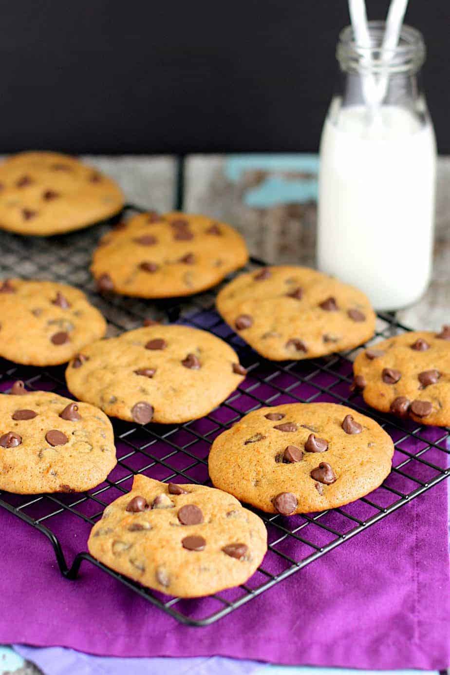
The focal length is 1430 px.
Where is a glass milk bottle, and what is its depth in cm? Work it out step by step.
Position in the image: (378, 171)
Edge pixels: (378, 22), (380, 309)
Span in the image = √((380 − 378)² + (309 − 22)²) = 287 px
True span ≈ 14.0 cm
Depth = focal length × true span ÷ span in the image = 1430 × 14.0 ÷ 287 = 69.8 cm
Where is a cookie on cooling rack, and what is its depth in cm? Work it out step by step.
Position in the image: (301, 457)
Edge pixels: (208, 464), (393, 452)
Span in the image = √((393 − 208)² + (464 − 452)²) = 185 px
True span ≈ 7.6 cm
Depth = focal length × true span ÷ span in the image = 1430 × 7.6 ÷ 185 = 58.7 cm
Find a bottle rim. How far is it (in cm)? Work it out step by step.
Position in the image: (375, 53)
Edge pixels: (336, 50), (425, 50)
Span in the image = 425 − 336 = 89 px
True span ≈ 4.2 cm
Depth = focal length × true span ÷ span in the image = 1430 × 4.2 ÷ 89 = 67.5 cm
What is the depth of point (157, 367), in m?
0.636
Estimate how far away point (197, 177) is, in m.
0.837
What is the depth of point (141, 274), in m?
0.707
